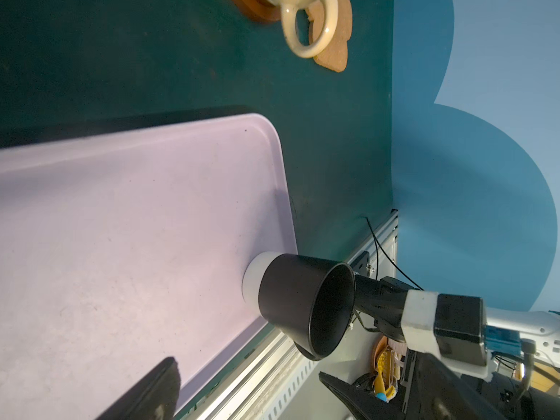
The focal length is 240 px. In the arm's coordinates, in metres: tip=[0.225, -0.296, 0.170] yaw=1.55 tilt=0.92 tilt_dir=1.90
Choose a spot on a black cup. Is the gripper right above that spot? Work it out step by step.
Black cup: pixel (299, 290)
Going straight down, the gripper lands at: (140, 270)
Gap right in the image ≈ 0.104 m
Gap up in the image ≈ -0.031 m
Image right, in the arm's axes = (cos(yaw), sin(yaw)) = (cos(1.55), sin(1.55)) = (0.021, 1.000)
Image up, in the arm's axes = (-sin(yaw), cos(yaw)) = (-1.000, 0.021)
Move = gap right × image right + gap up × image up = 0.104 × (0.021, 1.000) + (-0.031) × (-1.000, 0.021) = (0.033, 0.103) m
Target = tip + move = (0.225, -0.296) + (0.033, 0.103) = (0.258, -0.193) m
Distance to move = √(0.033² + 0.103²) = 0.108 m
Lined up (within 0.02 m)? 0.108 ≥ 0.02, so no
